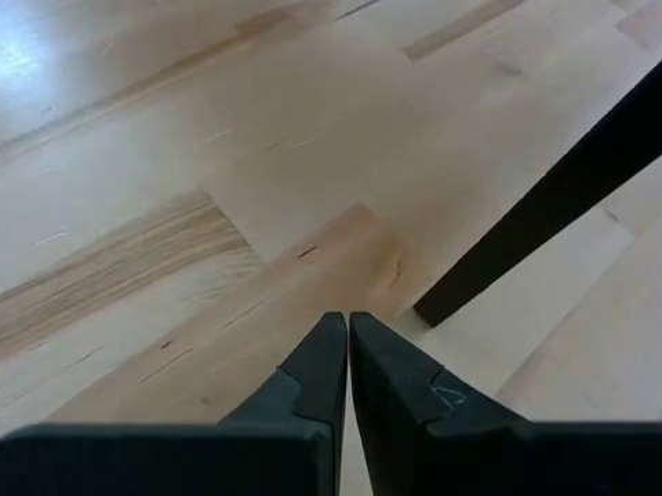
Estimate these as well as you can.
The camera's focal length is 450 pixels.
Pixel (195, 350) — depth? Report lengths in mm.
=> 144
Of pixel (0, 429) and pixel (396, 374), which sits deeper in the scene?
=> pixel (0, 429)
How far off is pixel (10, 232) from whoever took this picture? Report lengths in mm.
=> 149
